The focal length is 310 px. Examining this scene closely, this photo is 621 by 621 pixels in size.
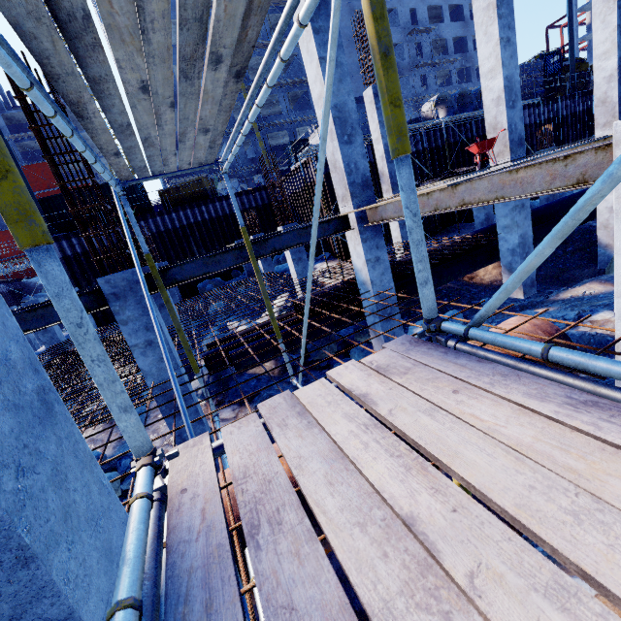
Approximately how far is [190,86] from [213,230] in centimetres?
2088

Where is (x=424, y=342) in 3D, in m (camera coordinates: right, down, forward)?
(0.60, 0.17, 1.63)

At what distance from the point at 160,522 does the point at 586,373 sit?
3.47m

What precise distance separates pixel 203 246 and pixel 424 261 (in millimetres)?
22280

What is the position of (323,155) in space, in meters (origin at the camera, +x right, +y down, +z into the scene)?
(0.09, -1.10, 2.20)

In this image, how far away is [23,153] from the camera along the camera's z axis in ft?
165

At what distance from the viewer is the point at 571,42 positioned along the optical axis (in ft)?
74.6

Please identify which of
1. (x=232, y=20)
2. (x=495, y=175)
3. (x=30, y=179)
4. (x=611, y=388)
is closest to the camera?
(x=611, y=388)

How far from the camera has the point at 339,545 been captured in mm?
754

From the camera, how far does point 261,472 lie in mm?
1066

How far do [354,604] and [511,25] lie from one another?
38.4 feet

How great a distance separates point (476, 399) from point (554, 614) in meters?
0.64

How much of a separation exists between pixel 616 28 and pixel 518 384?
1431 cm

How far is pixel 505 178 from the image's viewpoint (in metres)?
3.93

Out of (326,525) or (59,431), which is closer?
(326,525)

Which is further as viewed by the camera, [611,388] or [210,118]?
[210,118]

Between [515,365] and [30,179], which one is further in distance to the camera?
[30,179]

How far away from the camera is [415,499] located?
2.66 ft

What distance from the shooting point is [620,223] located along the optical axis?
2861 millimetres

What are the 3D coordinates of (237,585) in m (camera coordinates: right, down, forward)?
(-0.17, 0.66, 0.74)

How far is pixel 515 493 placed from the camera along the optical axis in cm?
76

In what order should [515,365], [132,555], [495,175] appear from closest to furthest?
[132,555]
[515,365]
[495,175]

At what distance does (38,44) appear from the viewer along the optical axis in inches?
62.3
